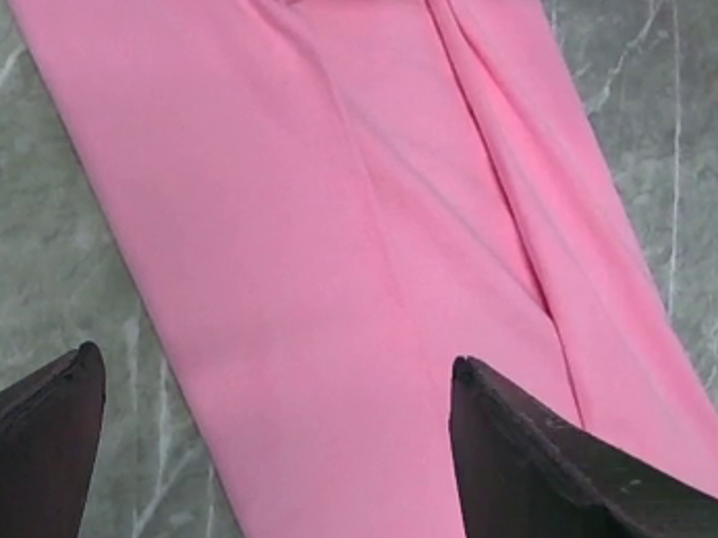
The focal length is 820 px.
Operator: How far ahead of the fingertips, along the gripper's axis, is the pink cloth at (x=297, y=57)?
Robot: 0.209 m
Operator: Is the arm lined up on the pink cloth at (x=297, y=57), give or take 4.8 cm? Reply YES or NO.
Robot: NO
